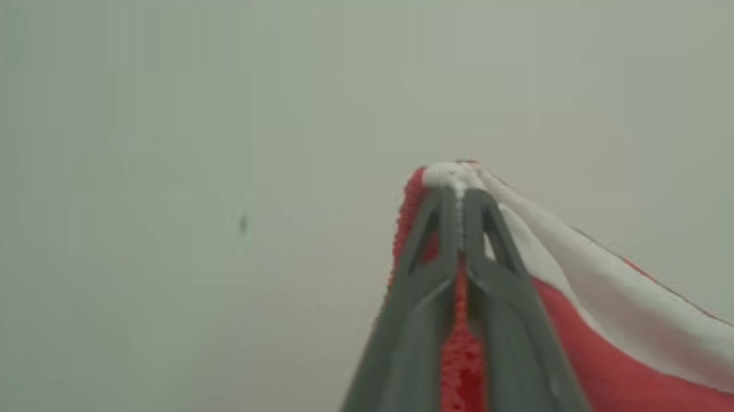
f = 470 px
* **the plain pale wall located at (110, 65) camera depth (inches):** 10.2
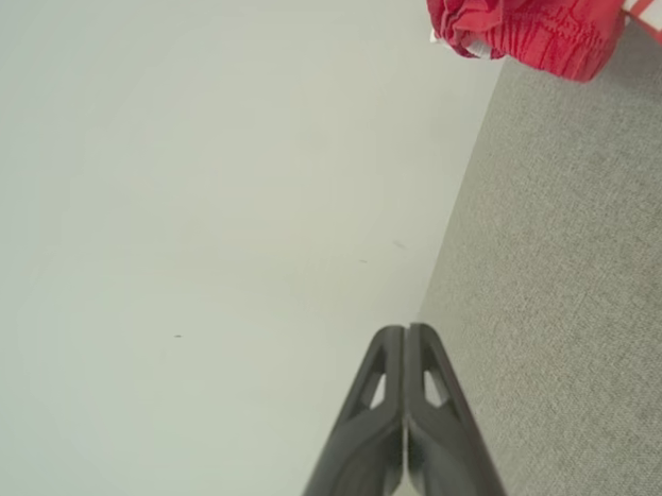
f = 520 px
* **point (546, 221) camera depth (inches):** 11.0
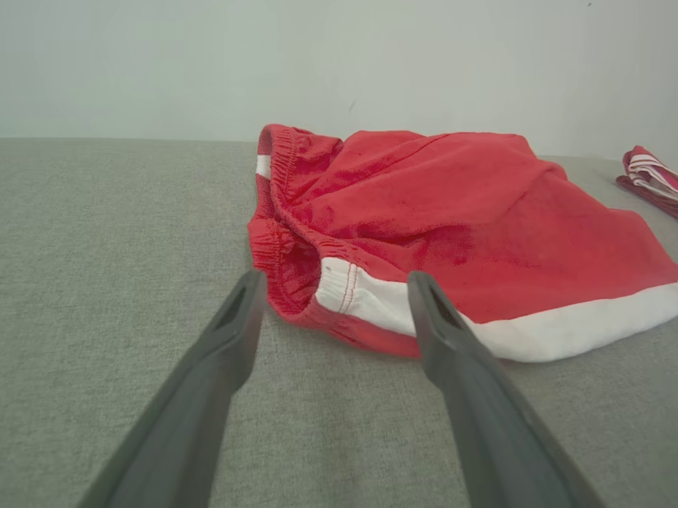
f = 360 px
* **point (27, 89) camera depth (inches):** 18.0
